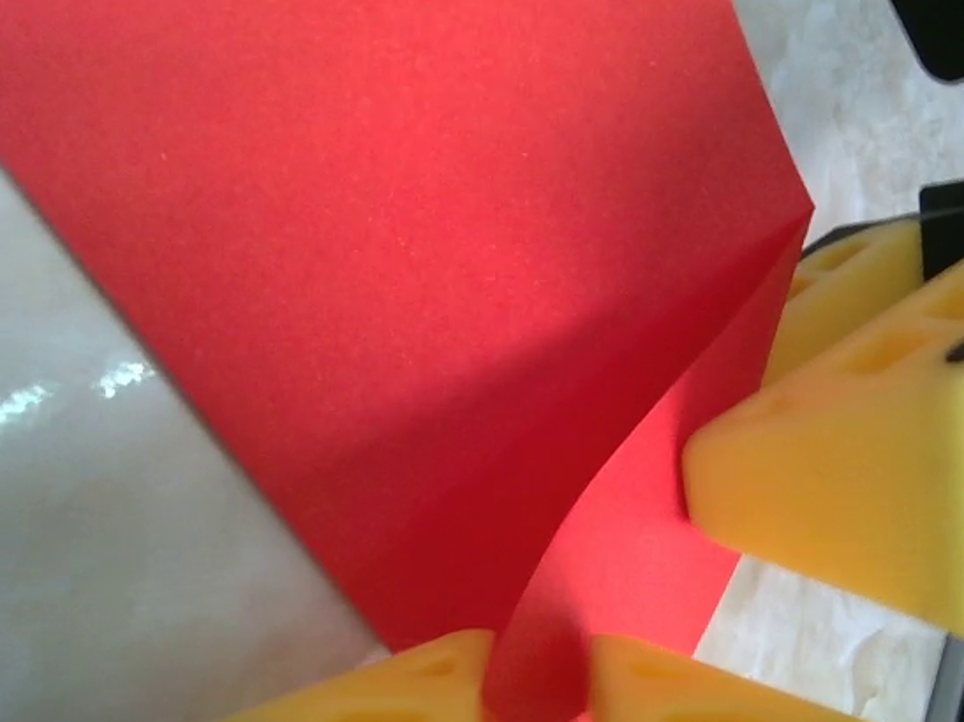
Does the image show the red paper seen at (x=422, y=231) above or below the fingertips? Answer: above
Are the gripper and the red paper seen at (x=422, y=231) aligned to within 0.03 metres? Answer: no
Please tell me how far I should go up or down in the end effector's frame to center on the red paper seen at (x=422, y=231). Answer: up by 5.0 centimetres
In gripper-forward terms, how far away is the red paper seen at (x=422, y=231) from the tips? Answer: approximately 3.8 centimetres
